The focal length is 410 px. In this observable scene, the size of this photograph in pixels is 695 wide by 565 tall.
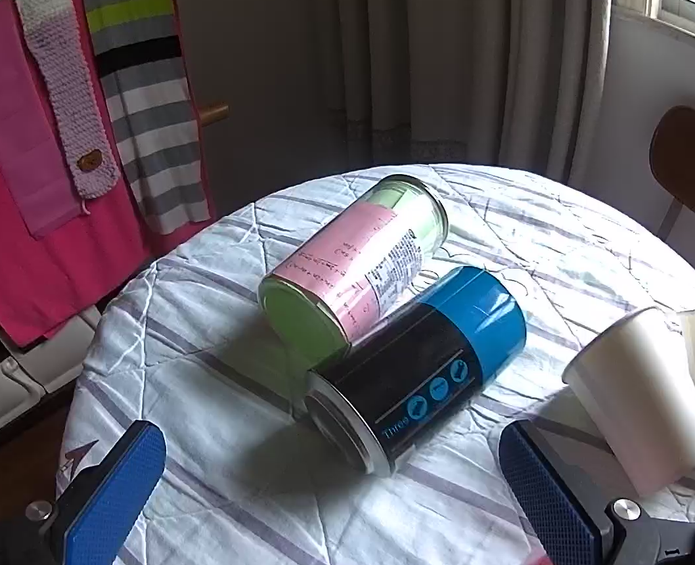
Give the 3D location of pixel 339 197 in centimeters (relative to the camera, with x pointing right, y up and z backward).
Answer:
(-0.8, 8.3, -38.8)

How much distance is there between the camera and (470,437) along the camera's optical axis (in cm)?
20.4

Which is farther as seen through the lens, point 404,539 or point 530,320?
point 530,320

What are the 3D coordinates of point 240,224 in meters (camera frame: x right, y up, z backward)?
(-0.098, 0.054, -0.363)

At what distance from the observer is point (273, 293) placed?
227mm

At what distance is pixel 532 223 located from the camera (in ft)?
1.112

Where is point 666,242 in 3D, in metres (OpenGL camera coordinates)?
(0.663, 0.096, -0.645)

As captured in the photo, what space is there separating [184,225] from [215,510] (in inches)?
35.70

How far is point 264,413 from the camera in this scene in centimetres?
22.0

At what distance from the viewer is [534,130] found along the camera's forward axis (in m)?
0.749

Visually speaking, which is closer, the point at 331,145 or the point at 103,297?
the point at 103,297

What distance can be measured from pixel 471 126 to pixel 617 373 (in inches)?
33.90

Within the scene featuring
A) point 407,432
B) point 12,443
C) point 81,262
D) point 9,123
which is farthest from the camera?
point 12,443

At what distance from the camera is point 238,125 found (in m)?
1.165

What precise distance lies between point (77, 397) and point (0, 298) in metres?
0.783

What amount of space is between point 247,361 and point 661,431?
0.795 feet

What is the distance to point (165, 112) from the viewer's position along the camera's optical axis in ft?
2.643

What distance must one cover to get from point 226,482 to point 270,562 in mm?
50

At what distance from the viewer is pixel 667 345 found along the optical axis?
160 millimetres

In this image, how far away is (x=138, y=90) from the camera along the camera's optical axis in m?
0.741

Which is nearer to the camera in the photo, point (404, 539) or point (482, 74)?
point (404, 539)

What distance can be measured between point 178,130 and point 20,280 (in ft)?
1.723

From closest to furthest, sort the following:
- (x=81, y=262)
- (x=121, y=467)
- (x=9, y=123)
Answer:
(x=121, y=467) < (x=9, y=123) < (x=81, y=262)
